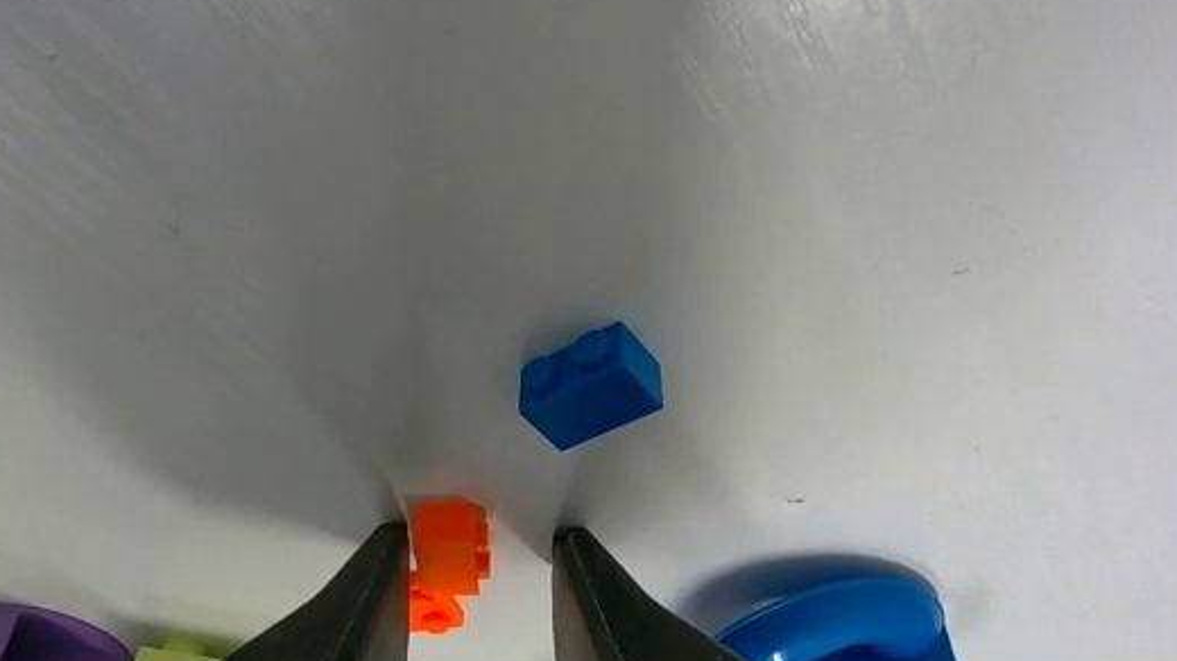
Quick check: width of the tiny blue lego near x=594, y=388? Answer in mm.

13 mm

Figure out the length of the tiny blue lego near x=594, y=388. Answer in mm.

18 mm

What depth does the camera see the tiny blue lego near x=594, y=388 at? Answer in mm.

109 mm

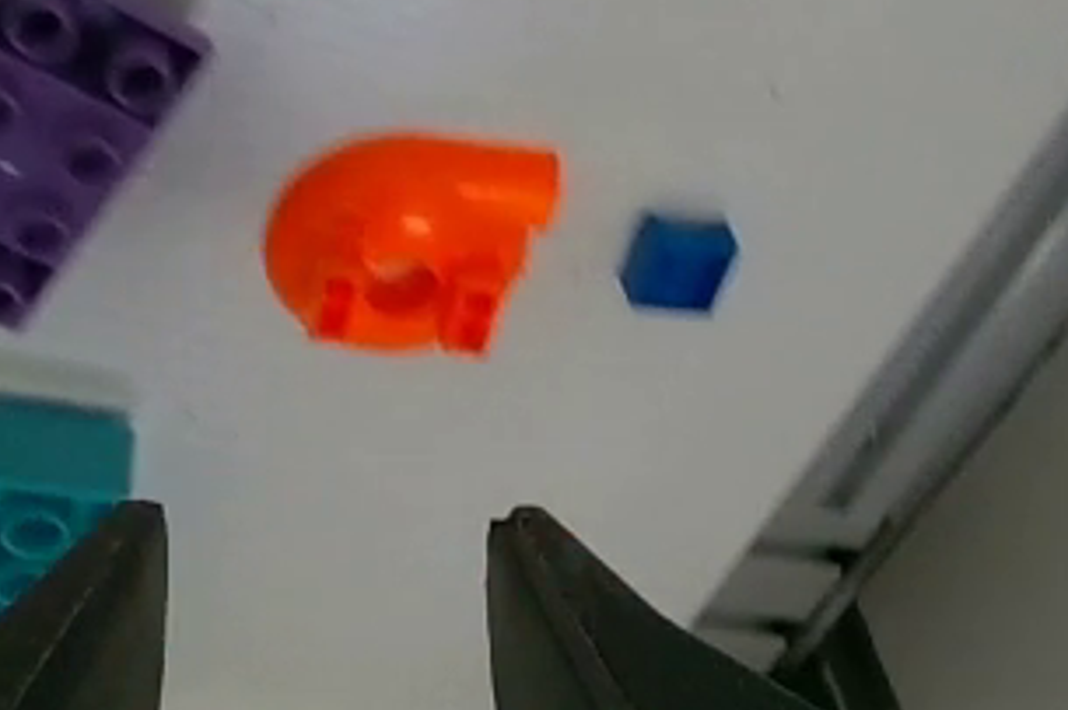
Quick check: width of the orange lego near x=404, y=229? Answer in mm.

44 mm

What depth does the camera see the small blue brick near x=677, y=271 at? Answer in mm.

245 mm

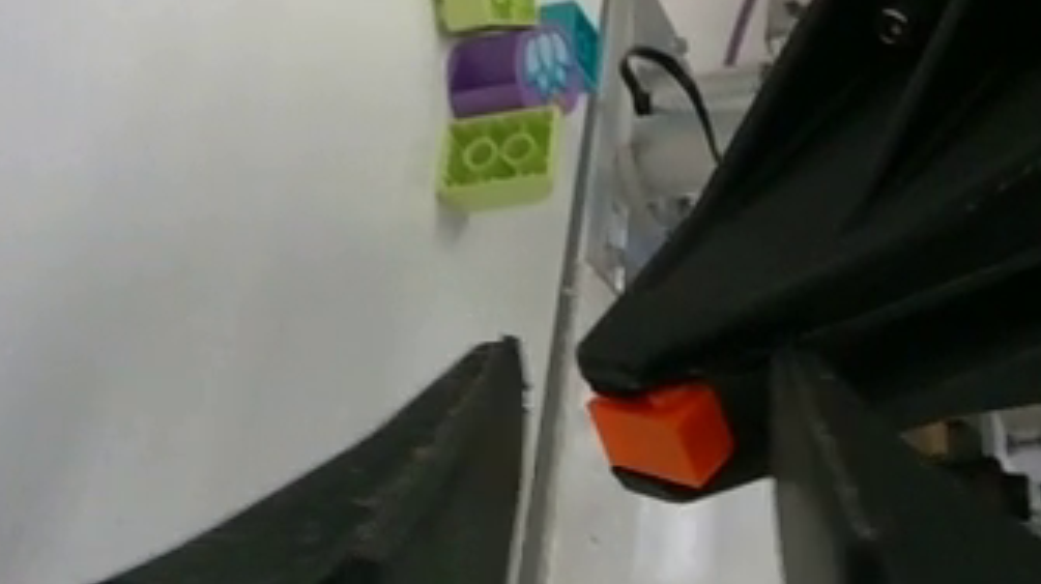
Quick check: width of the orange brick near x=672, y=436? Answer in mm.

16 mm

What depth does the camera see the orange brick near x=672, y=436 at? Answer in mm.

147 mm

